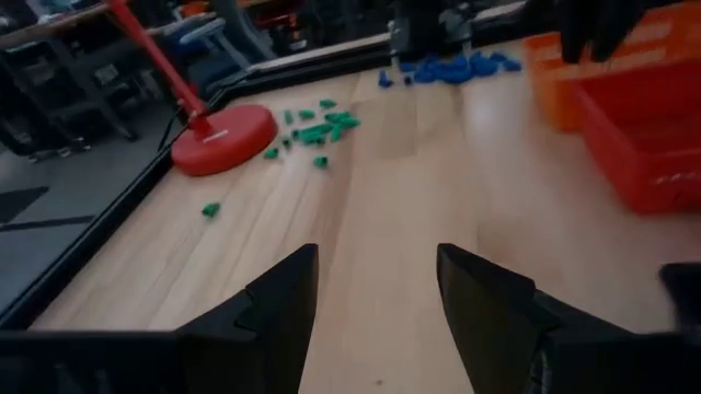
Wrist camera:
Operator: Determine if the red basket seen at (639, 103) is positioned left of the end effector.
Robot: nope
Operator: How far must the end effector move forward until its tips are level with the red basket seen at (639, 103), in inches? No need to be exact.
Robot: 8 in
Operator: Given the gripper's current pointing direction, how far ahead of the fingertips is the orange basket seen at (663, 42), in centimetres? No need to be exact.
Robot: 29 cm
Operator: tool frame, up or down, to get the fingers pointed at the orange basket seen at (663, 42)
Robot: up
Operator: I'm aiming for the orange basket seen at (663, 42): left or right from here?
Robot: right
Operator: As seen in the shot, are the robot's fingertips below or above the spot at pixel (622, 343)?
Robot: above
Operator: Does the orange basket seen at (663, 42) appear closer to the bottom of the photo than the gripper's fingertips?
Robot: nope
